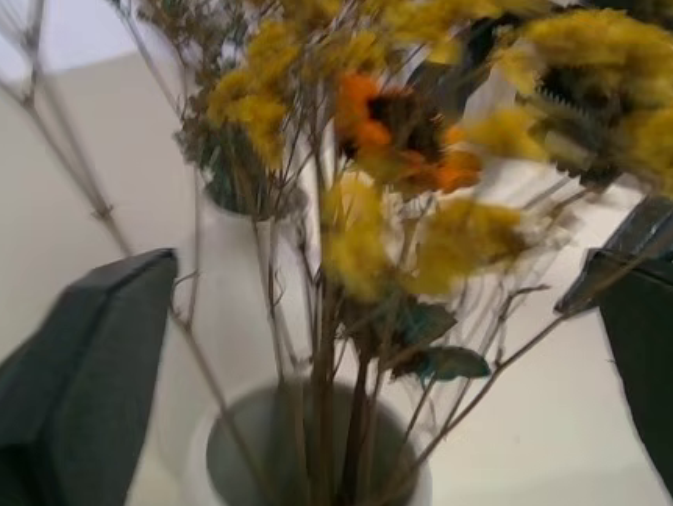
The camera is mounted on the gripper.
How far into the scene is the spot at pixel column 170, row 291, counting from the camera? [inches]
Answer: 4 inches
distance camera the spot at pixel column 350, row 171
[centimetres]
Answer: 11 centimetres
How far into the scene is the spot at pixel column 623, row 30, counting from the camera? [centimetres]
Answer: 9 centimetres
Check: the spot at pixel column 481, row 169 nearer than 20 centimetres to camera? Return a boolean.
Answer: true
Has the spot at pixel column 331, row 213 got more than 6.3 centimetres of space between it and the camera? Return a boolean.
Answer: true
